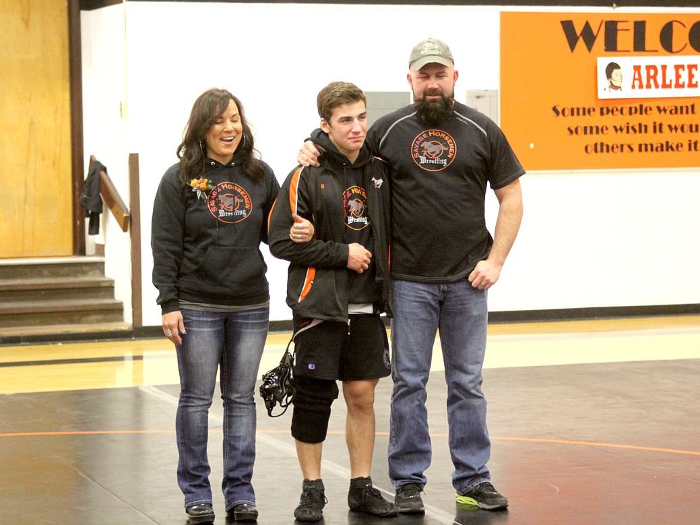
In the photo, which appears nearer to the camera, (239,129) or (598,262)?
(239,129)

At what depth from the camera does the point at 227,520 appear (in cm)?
807

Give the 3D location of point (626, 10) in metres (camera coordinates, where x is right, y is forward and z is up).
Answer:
(2.41, 20.11, 2.19)

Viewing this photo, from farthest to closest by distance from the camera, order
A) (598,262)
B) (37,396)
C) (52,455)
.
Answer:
(598,262) > (37,396) > (52,455)

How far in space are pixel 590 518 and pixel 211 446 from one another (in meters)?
2.92

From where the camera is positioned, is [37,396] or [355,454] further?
[37,396]

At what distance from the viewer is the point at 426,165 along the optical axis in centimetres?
815

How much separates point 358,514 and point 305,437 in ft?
1.25

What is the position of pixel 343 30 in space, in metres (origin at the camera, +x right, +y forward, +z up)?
(-0.05, 18.94, 1.90)

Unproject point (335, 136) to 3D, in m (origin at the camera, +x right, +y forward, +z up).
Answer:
(-0.05, 7.90, 0.43)

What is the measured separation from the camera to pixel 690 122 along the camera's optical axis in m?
20.5

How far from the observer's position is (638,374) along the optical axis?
565 inches

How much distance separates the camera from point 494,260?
8.24 meters

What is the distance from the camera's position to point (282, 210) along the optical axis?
7.92m

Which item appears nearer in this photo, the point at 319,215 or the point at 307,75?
the point at 319,215

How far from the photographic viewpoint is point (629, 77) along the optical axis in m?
20.1

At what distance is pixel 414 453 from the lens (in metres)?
8.23

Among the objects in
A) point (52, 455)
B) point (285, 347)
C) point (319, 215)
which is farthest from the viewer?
point (285, 347)

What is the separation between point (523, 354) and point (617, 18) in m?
4.76

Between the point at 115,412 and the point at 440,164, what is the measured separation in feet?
15.2

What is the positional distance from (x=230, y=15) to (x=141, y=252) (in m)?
2.01

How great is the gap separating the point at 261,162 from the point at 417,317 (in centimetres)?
78

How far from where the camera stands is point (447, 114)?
26.9 ft
